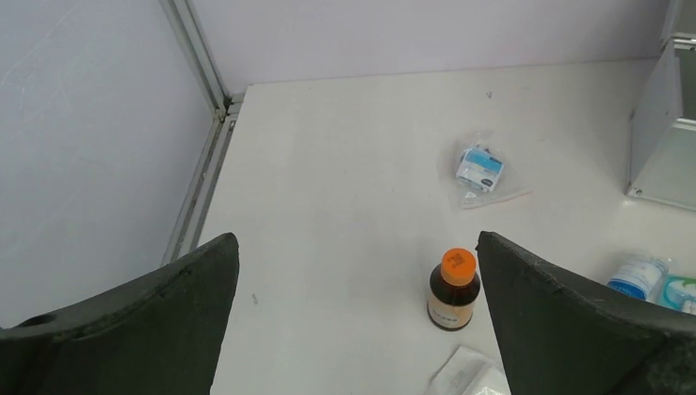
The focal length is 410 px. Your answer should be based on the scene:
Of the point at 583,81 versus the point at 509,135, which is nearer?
the point at 509,135

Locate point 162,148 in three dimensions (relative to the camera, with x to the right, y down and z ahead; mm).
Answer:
(-245, -65, 546)

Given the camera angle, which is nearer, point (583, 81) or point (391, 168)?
point (391, 168)

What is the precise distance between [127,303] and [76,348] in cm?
2.0

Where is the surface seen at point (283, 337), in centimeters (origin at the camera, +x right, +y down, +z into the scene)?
(-6.4, 14.0, 40.9)

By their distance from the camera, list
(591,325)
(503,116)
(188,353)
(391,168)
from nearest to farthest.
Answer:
(591,325)
(188,353)
(391,168)
(503,116)

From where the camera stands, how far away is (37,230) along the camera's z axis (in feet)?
1.151

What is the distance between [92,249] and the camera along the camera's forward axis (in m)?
0.415

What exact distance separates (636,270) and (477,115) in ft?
0.972

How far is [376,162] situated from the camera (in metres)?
0.548

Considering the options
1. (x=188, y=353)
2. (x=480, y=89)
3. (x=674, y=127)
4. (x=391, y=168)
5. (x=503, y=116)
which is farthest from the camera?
(x=480, y=89)

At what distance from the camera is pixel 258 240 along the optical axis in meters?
0.488

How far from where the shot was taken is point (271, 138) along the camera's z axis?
0.602m

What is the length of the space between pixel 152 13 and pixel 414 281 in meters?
0.475

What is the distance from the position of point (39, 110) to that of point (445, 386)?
16.93 inches

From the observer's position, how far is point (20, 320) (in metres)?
0.334

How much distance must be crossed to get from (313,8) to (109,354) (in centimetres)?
59.8

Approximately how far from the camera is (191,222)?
1.806 feet

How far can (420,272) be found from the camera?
0.436m

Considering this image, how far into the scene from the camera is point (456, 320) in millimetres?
373

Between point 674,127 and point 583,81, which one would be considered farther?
point 583,81

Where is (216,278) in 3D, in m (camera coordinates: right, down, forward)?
(-0.041, 0.025, 0.127)

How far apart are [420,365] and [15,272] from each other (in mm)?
348
